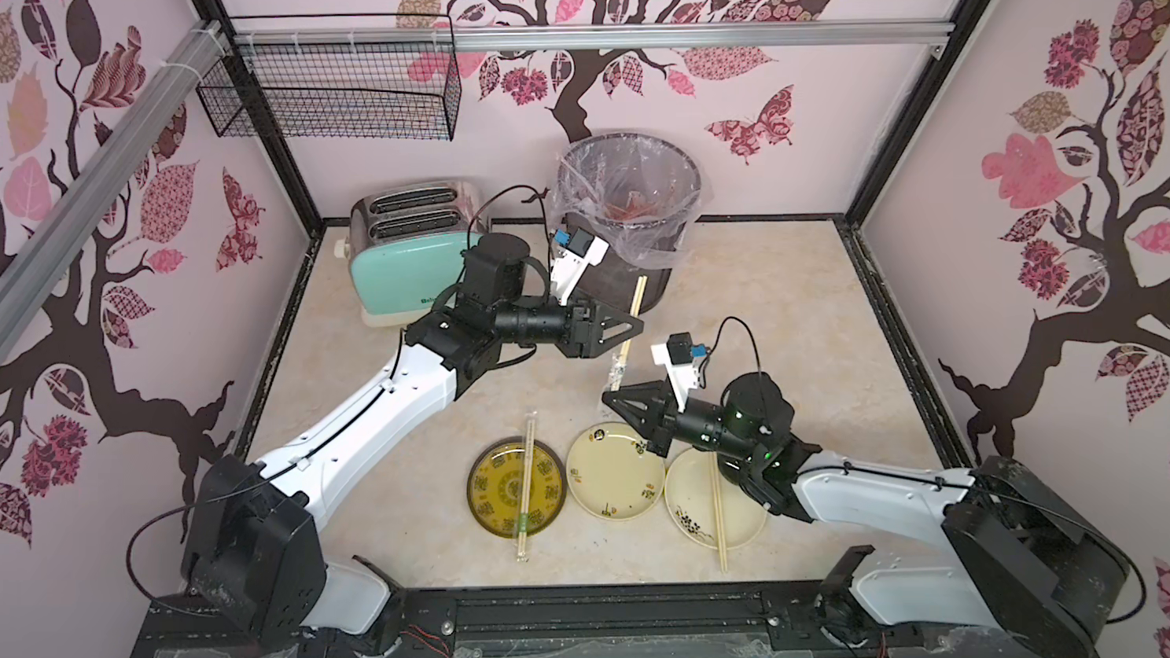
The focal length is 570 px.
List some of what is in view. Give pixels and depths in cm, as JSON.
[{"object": "dark green yellow plate", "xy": [496, 476], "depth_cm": 88.3}, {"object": "wrapped chopsticks on green plate", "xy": [529, 452], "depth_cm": 88.3}, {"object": "clear plastic bin liner", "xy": [641, 192], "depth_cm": 107.0}, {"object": "black base rail", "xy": [586, 618], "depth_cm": 76.6}]
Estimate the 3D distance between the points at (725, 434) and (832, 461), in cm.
12.2
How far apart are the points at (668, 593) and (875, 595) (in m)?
0.273
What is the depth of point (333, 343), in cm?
103.9
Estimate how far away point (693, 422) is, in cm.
70.5
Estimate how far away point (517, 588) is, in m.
0.790
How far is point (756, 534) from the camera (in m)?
0.815
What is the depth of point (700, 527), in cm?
83.2
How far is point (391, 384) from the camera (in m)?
0.516
